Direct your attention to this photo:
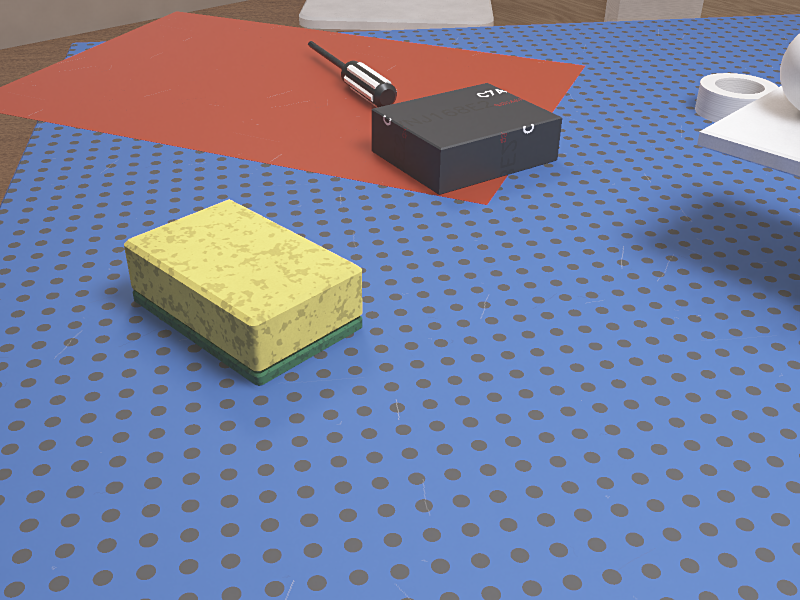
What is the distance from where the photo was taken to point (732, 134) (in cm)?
38.1

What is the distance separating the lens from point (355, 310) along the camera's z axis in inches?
14.40

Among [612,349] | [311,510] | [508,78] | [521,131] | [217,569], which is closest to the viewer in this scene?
[217,569]

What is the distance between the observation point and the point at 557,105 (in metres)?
0.60

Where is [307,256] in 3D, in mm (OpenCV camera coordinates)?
(-38, -18, 364)

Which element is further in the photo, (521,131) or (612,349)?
(521,131)

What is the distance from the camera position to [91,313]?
1.255 ft

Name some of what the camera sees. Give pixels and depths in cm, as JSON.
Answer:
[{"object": "box", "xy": [465, 136], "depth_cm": 48.1}, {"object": "screwdriver", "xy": [362, 79], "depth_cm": 59.5}]

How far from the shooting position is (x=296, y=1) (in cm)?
380.5

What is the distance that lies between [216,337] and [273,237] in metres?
0.06

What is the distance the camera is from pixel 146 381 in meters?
0.34

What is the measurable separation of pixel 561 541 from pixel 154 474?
139mm

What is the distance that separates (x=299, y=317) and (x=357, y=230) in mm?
117

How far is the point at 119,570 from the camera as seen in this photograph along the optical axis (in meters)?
0.27

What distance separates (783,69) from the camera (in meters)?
0.39

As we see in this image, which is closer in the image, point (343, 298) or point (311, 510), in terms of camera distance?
point (311, 510)

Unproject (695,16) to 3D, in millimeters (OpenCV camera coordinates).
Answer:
(951, -912, 2818)

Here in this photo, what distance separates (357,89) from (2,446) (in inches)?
14.43
